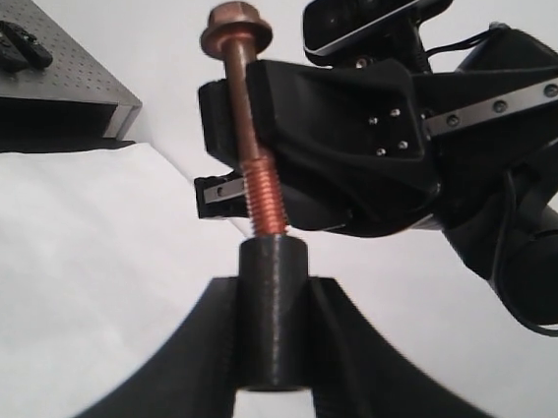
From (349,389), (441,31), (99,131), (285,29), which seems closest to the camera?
(349,389)

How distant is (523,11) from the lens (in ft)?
1.937

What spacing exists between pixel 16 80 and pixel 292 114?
24.84 inches

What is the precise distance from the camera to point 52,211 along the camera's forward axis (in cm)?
56.6

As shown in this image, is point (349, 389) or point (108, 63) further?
point (108, 63)

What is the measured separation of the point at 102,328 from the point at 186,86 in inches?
17.70

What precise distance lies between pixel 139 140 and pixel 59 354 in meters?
0.493

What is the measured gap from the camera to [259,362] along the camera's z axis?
0.102m

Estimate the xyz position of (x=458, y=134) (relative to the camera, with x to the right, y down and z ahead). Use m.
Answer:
(0.059, -0.025, 0.160)

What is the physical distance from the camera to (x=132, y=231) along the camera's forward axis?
633mm

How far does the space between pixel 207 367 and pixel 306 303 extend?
1.42 inches

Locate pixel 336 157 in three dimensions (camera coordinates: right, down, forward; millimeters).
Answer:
(16, -15, 139)

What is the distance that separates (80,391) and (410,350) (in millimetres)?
477

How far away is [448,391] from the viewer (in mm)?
73

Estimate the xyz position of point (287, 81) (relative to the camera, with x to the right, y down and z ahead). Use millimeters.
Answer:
(2, -36, 133)

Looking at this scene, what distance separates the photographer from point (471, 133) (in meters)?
0.161

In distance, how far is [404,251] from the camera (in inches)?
27.76

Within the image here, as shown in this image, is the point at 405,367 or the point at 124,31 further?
the point at 124,31

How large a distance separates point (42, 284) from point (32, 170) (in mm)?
188

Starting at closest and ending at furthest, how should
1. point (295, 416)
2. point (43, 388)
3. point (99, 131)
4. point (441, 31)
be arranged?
1. point (43, 388)
2. point (295, 416)
3. point (441, 31)
4. point (99, 131)

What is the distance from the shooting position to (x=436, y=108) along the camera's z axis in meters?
0.160

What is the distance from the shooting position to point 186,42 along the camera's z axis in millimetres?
782

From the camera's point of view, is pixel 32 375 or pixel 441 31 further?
pixel 441 31
